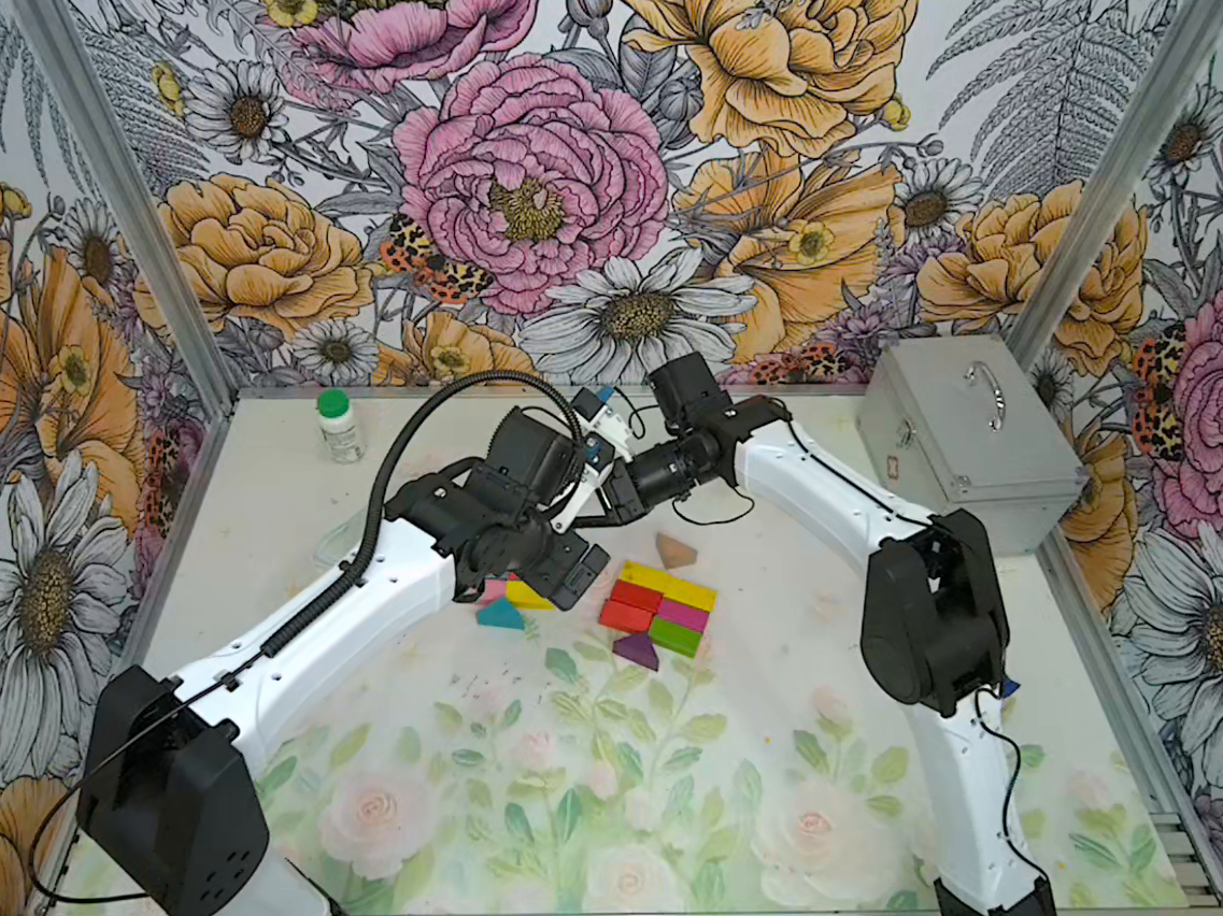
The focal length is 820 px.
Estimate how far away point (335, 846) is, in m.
0.829
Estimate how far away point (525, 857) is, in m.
0.822
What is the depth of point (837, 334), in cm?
120.8
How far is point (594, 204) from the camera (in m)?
1.037
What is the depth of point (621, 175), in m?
1.008
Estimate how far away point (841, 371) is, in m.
1.273
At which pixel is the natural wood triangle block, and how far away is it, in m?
(674, 554), 1.038 m
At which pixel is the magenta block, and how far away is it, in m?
(674, 611), 0.993 m
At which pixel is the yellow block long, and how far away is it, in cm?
(676, 589), 101.3 cm
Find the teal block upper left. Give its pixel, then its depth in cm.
(502, 613), 98.0 cm
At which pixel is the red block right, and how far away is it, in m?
(641, 598), 1.004 m
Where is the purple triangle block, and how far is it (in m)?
(636, 647), 0.951 m
